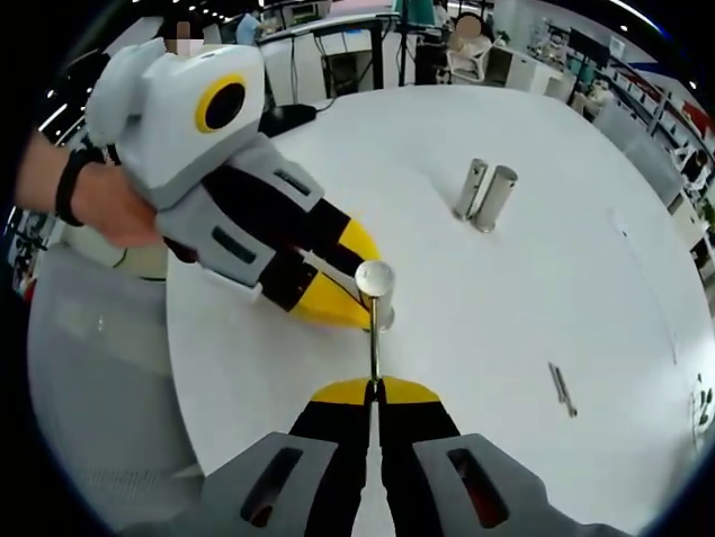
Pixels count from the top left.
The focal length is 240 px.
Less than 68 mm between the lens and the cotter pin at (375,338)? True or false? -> false
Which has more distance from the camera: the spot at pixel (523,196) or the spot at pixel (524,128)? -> the spot at pixel (524,128)
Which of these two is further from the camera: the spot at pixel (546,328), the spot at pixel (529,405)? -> the spot at pixel (546,328)
